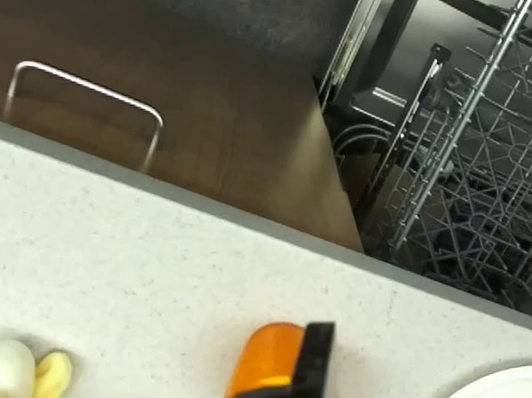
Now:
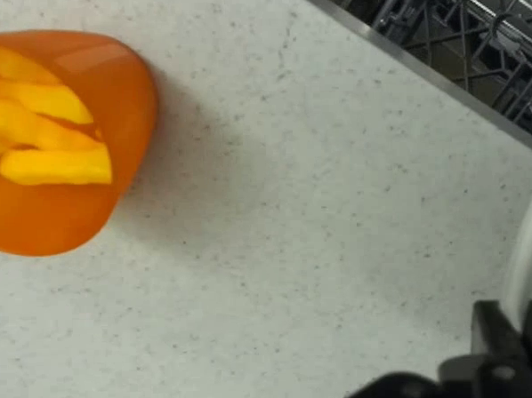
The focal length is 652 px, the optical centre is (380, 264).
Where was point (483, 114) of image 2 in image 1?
[504, 317]
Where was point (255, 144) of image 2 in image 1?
[374, 360]
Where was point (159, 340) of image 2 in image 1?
out of view
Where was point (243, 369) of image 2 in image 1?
out of view
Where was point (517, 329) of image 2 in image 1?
on the gripper
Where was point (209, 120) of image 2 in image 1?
[346, 353]
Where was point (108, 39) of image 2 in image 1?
[292, 328]
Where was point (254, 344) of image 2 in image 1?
out of view
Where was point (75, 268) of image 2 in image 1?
out of view
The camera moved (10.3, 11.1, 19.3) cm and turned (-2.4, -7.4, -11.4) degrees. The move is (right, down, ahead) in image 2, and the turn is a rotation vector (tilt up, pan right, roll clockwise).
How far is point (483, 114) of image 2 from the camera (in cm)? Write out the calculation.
In image 1: (504, 317)
Lens distortion: small
With the camera's turn undone = (504, 317) rotated by (2.4, 7.4, 11.4) degrees = (582, 324)
Disparity in y = 324 - 114 = 210 px
Pixels from centre = 324 - 264 = 60 px
Depth = (focal length * move down - pixels from centre * move ahead) / disparity = (652 * 11.1 - 60 * 19.3) / 210 = (7237.2 - 1158) / 210 = 6079.2 / 210 = 28.9 cm
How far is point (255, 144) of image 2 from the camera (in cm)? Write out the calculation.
In image 1: (374, 360)
Lens distortion: small
With the camera's turn undone = (374, 360) rotated by (2.4, 7.4, 11.4) degrees = (442, 338)
Disparity in y = 338 - 144 = 194 px
Pixels from centre = 338 - 264 = 74 px
Depth = (focal length * move down - pixels from centre * move ahead) / disparity = (652 * 11.1 - 74 * 19.3) / 194 = (7237.2 - 1428.2) / 194 = 5809 / 194 = 29.9 cm
